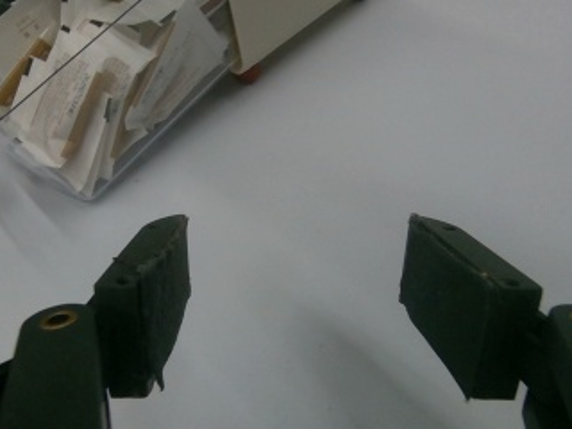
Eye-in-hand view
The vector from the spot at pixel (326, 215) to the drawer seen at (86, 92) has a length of 11.9 centimetres.
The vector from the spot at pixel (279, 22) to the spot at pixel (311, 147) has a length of 7.9 centimetres.
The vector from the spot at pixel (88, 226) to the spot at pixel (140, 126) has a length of 5.5 centimetres.
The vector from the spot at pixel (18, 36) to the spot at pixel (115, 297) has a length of 23.2 centimetres.
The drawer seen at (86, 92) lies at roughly 16.6 centimetres from the camera.
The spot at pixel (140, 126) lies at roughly 18.6 centimetres from the camera.
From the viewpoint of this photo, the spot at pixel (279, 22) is 21.8 centimetres away.
